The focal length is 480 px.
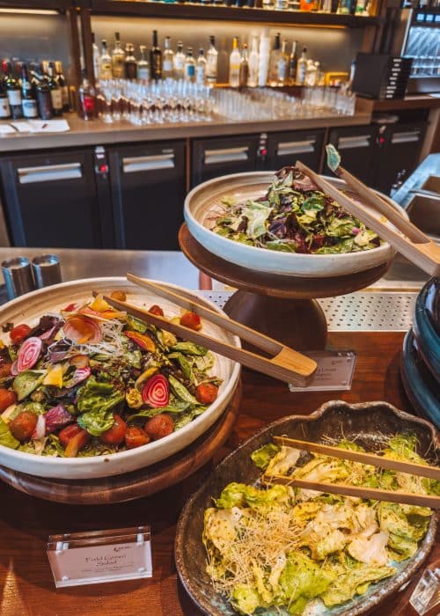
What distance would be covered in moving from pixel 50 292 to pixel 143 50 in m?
3.80

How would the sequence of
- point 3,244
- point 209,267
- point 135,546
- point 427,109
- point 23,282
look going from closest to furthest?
1. point 135,546
2. point 209,267
3. point 23,282
4. point 3,244
5. point 427,109

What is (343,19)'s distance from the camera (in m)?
4.37

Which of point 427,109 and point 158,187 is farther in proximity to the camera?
point 427,109

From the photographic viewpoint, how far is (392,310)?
4.79 feet

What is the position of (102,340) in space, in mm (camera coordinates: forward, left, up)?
(896, 219, -60)

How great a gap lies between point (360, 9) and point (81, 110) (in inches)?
113

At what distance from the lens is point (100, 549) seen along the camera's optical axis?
0.73 m

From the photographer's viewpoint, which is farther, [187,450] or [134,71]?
[134,71]

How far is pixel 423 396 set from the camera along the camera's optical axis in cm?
103

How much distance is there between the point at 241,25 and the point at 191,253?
4.25m

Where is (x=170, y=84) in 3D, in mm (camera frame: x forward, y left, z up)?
(3844, 397, 1780)

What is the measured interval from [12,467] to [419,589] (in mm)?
654

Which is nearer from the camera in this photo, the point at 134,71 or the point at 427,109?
the point at 134,71

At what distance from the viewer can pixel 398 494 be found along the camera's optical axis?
75 cm

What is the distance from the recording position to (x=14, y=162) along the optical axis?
3078 millimetres

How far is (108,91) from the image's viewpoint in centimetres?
369

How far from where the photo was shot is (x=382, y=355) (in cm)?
126

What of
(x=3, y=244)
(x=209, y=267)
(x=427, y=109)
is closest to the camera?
(x=209, y=267)

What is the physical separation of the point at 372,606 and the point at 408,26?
17.9 feet

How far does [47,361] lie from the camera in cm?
88

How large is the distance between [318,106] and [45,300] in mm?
3878

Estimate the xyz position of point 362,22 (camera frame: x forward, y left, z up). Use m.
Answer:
(4.55, -1.34, 2.70)
